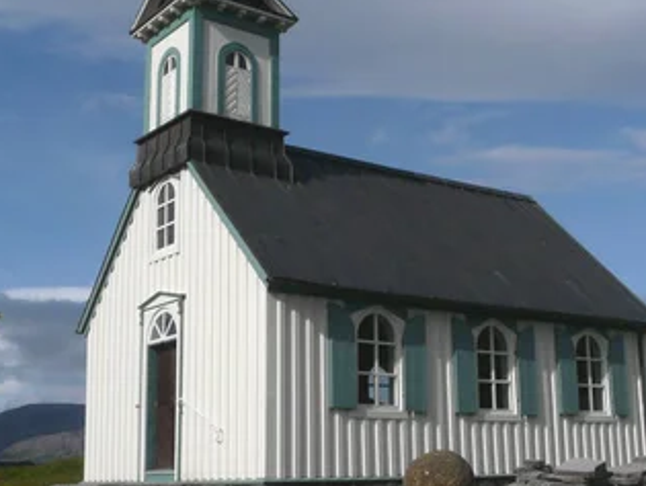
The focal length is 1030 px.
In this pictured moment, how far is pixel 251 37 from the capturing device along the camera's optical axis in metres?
20.2

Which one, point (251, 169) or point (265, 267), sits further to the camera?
point (251, 169)

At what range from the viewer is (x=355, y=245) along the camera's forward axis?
18.7 meters

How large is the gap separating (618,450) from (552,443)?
2.01m

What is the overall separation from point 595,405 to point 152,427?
8826mm

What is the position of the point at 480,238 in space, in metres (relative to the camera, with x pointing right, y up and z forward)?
(3.36, 0.09, 21.80)

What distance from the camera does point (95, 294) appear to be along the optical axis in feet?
70.4

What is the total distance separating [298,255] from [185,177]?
2.94 meters

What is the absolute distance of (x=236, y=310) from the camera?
1700 centimetres

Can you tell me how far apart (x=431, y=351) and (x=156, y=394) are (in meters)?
5.12

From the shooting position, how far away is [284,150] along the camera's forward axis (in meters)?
20.1

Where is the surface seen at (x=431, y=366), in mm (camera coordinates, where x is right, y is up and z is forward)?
(1920, -2168, 18106)

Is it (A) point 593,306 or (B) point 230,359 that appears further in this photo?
(A) point 593,306

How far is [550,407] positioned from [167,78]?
982 cm

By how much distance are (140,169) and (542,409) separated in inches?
356

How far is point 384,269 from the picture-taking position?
18252 mm

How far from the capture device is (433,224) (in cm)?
2135

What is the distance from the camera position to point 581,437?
2008 centimetres

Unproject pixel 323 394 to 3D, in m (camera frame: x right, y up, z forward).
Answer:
(0.00, -2.47, 16.75)

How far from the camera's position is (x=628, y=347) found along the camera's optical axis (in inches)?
845

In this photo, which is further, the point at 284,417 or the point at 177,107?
the point at 177,107
